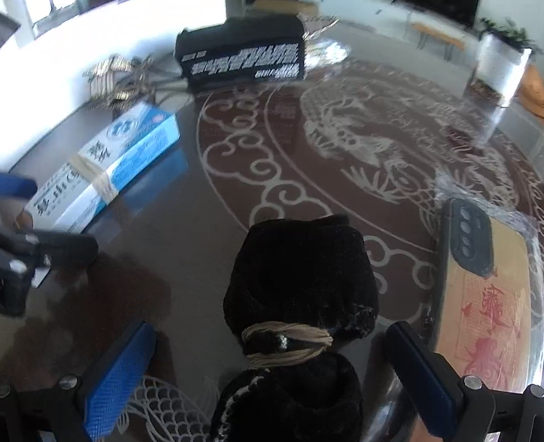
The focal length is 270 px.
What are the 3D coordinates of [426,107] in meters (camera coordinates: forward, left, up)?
(0.241, -0.165, 0.125)

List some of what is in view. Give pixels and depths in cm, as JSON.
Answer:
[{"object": "wrapped phone case", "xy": [481, 290], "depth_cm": 11.1}]

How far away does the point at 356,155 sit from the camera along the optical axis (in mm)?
184

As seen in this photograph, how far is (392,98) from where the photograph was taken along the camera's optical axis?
246 mm

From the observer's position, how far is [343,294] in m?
0.086

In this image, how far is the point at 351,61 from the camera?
0.994ft

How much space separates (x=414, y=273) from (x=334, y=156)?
0.096 m

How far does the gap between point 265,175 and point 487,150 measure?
0.761ft

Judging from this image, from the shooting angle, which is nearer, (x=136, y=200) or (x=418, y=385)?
(x=418, y=385)

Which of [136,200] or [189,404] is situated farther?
[136,200]

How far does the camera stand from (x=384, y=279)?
12.9 centimetres

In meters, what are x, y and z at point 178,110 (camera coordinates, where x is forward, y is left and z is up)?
(0.222, 0.083, 0.102)

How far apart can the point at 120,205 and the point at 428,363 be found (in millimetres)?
184

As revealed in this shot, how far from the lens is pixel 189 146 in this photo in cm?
18.9

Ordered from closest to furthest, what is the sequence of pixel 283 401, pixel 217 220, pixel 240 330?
1. pixel 283 401
2. pixel 240 330
3. pixel 217 220

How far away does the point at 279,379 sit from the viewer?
0.227 ft

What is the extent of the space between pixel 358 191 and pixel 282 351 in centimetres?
11.7

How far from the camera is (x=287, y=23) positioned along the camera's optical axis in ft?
0.588
